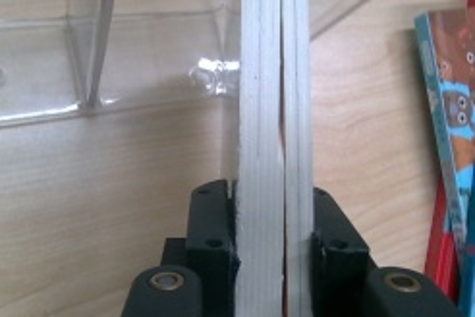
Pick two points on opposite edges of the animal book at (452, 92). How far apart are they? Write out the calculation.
True size: about 13.8 cm
Opposite edges: (452, 10), (452, 234)
Apparent size = 234 - 10 = 224 px
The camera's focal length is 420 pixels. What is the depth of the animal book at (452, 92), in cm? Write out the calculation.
Distance = focal length * true size / apparent size = 420 * 13.8 / 224 = 25.9 cm
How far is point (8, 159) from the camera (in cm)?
19.7
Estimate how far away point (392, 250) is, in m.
0.27
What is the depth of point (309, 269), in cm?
8.5
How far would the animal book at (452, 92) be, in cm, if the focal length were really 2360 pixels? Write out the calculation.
Distance = focal length * true size / apparent size = 2360 * 13.8 / 224 = 145.4 cm
